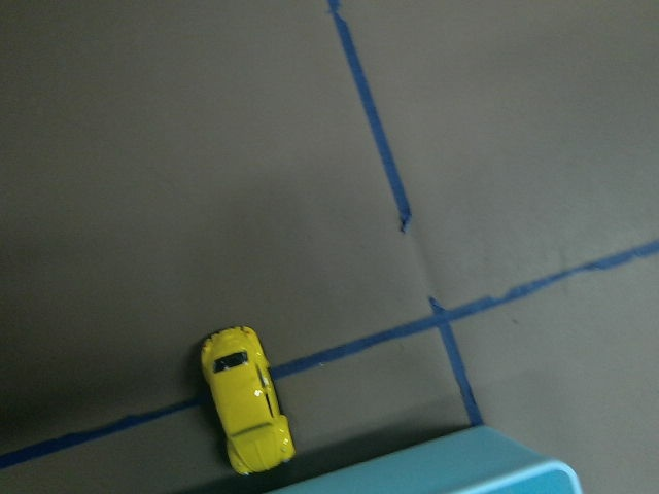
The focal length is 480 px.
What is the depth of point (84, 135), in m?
0.380
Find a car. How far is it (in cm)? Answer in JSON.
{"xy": [234, 362], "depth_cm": 34.3}
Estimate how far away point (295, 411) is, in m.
0.376
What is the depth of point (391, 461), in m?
0.353
